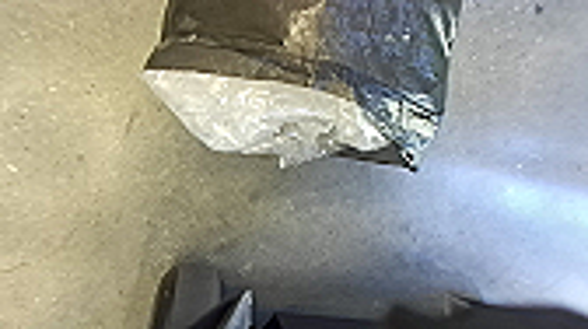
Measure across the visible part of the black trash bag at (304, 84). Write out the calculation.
True span ≈ 24.9 cm
Edges: (152, 84), (446, 84)
Span in the image = 446 − 152 = 294 px
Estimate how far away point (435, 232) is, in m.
0.586
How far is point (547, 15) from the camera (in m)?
0.581
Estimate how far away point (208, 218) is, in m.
0.448
